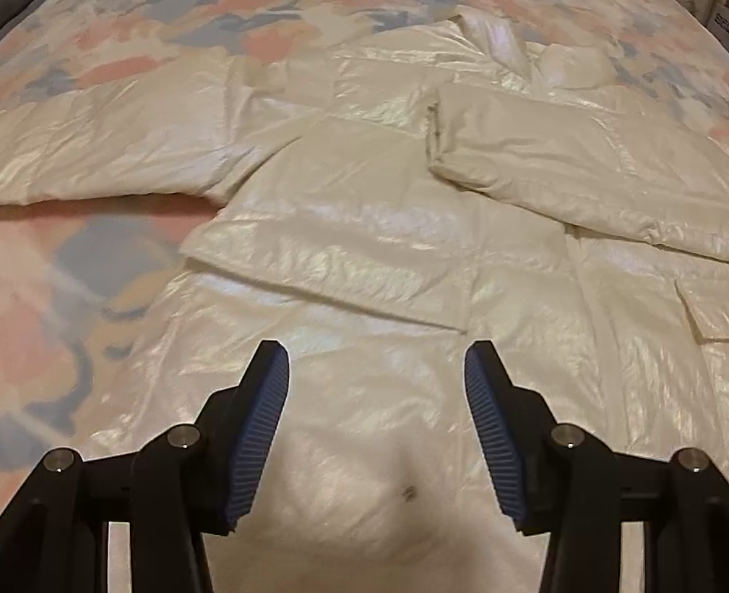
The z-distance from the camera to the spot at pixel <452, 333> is 11.0in.
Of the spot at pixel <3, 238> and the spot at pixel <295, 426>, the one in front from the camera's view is the spot at pixel <295, 426>.
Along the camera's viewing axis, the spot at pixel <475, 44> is 17.8in out.
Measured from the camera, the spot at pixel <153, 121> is 14.1in away.
